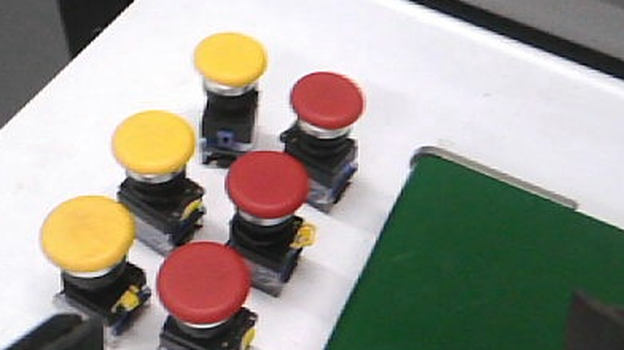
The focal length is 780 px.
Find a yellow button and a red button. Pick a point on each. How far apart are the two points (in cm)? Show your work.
Yellow button: at (86, 234), depth: about 32.6 cm
Red button: at (202, 282), depth: about 31.8 cm
Offset across the image: about 5.3 cm
Depth offset = 32.6 - 31.8 = 0.8 cm
Total distance = sqrt(offset across the image^2 + depth offset^2) = sqrt(5.3^2 + 0.8^2) = 5.4 cm
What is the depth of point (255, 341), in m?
0.385
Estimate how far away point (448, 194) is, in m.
0.369
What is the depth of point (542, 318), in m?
0.333
